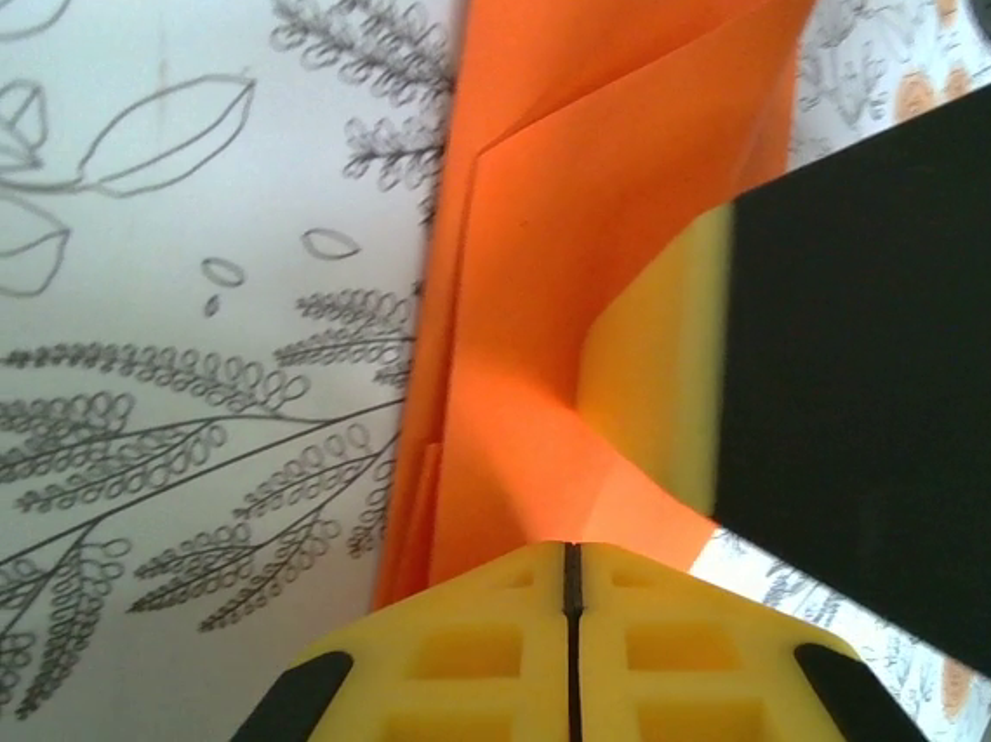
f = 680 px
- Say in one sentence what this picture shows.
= A close-up from a gripper camera shows a creased orange sheet of material on a white surface printed with leafy plant drawings, with a yellow and black object on the right.
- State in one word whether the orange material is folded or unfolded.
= Folded
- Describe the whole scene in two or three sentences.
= A bright orange, creased sheet of material lies on a white surface decorated with dark line drawings of leaves and sprigs. On the right, a large black shape with a yellow edge covers part of the sheet. Yellow gripper fingers come into view at the bottom.
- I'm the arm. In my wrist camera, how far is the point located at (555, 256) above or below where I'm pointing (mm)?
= 35 up
